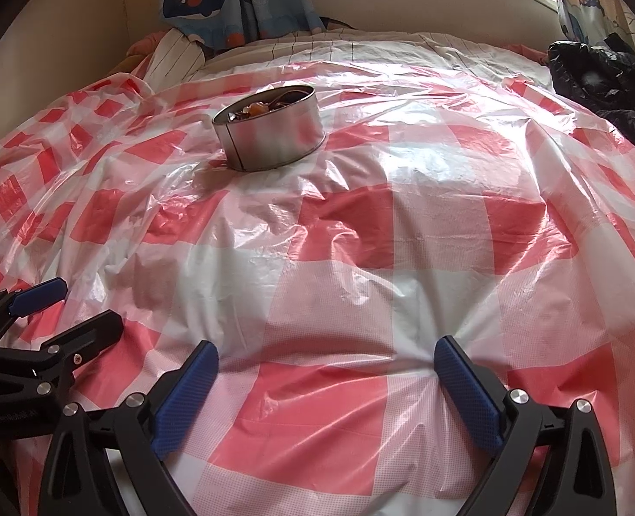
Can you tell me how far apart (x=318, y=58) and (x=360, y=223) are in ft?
1.989

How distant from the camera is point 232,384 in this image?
3.80 inches

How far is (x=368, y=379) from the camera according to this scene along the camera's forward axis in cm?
9.4

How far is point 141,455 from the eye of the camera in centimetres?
4.2

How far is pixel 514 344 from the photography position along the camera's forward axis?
8.7 cm

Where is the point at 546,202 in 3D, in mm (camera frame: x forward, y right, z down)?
(125, 150, -39)

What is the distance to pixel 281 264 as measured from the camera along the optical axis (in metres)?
0.135

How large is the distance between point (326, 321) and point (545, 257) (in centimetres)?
12.2

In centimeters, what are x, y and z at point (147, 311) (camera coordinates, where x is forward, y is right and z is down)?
(12.4, -9.4, 2.8)

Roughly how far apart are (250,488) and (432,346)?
0.090m

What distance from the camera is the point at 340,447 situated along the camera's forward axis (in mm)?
75

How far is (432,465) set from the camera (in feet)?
0.215

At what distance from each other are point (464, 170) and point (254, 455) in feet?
0.635

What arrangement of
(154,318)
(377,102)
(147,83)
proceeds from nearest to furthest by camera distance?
(154,318) < (377,102) < (147,83)

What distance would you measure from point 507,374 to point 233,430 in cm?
11.2

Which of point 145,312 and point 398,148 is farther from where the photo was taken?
point 398,148

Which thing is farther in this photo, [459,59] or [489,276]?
[459,59]

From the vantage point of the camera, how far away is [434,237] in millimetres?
129

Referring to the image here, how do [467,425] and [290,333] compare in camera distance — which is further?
[290,333]

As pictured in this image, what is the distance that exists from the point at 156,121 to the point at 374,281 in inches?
14.70

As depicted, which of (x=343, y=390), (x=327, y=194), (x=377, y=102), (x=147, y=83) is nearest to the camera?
(x=343, y=390)

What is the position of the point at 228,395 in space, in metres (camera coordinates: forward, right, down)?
(0.093, -0.037, 0.055)

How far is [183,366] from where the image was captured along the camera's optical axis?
0.281 feet
